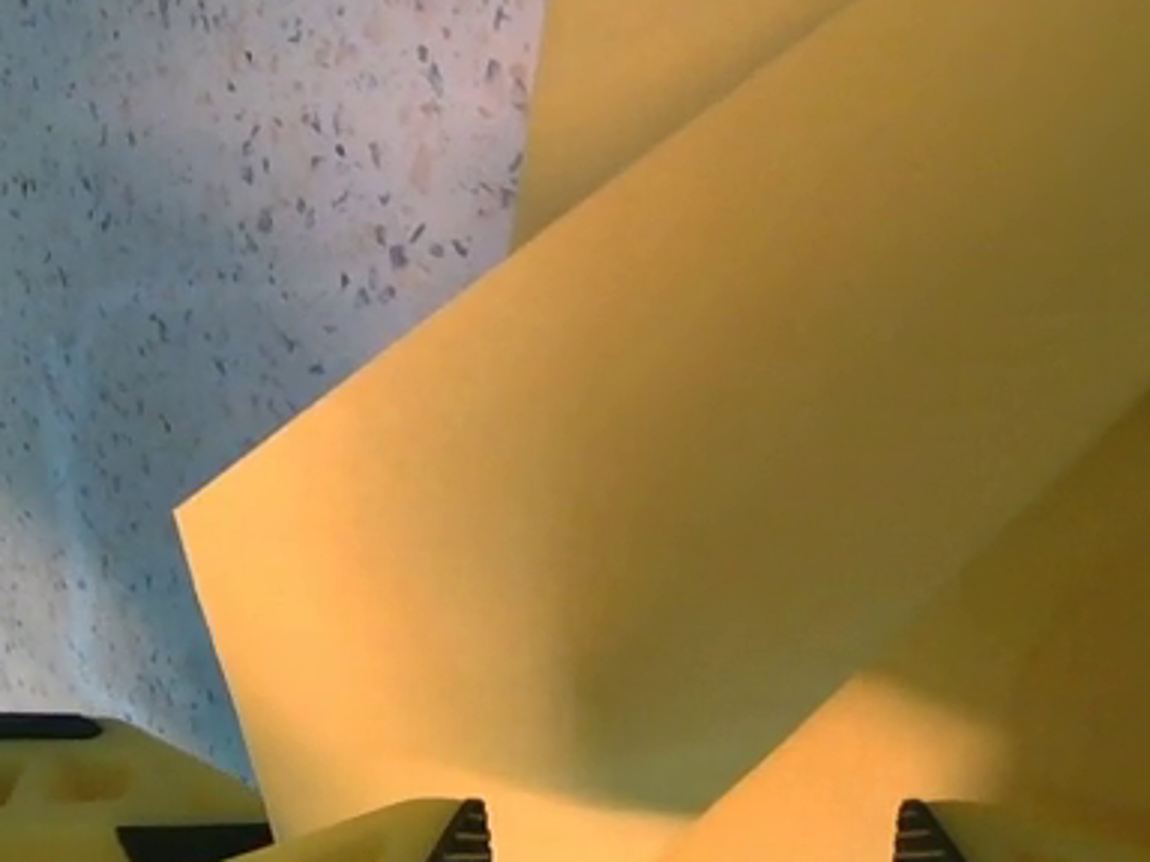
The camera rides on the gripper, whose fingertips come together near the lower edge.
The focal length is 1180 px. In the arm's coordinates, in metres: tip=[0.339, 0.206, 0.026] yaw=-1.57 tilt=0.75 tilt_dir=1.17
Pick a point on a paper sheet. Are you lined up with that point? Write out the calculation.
Paper sheet: at (567, 513)
Where the gripper would land if it went straight down: (825, 770)
Gap right in the picture ≈ -0.018 m
Gap up in the picture ≈ 0.024 m
Picture right, in the arm's axes = (cos(yaw), sin(yaw)) = (cos(-1.57), sin(-1.57)) = (0.001, -1.000)
Picture up, in the arm's axes = (-sin(yaw), cos(yaw)) = (1.000, 0.001)
Move = gap right · picture right + gap up · picture up = -0.018 · (0.001, -1.000) + 0.024 · (1.000, 0.001) = (0.024, 0.018) m
Target = tip + move = (0.339, 0.206) + (0.024, 0.018) = (0.363, 0.224) m
Distance to move = √(0.024² + 0.018²) = 0.030 m
Lined up (within 0.02 m)? 0.030 ≥ 0.02, so no
